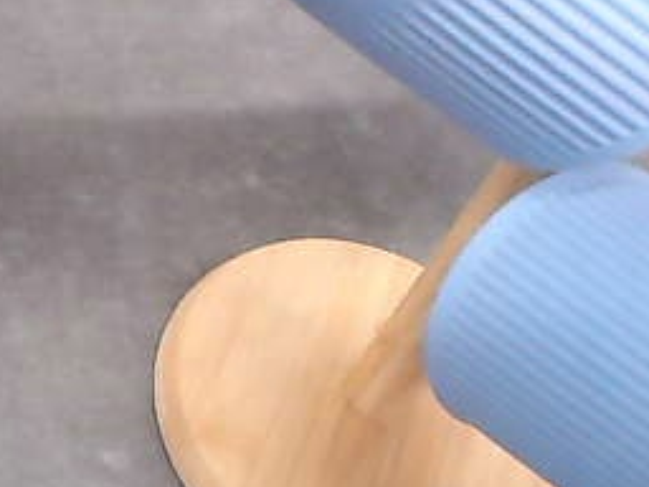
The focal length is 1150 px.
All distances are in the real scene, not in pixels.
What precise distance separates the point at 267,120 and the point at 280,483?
7.58 inches

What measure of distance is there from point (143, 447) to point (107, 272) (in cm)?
7.7

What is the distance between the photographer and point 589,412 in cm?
25.2

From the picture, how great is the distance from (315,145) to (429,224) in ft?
0.201

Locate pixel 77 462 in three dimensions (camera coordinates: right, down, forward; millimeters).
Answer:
(-81, 72, 369)

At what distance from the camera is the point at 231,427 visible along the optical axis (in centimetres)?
38.6

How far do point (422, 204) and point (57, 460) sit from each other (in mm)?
215

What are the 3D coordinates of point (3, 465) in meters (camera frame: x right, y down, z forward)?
(-0.103, 0.071, 0.359)

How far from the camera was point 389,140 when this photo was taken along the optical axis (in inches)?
21.11

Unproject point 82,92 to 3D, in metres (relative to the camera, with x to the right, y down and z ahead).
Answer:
(-0.102, -0.064, 0.486)

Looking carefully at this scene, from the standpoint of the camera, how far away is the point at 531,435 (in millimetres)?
263

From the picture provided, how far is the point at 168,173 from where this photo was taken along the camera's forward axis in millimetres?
473

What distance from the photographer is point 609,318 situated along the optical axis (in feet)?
0.824

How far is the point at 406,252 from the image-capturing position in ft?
1.609

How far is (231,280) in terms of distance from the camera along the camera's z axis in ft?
1.412

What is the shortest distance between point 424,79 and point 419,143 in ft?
1.003

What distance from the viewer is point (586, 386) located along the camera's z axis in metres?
0.251
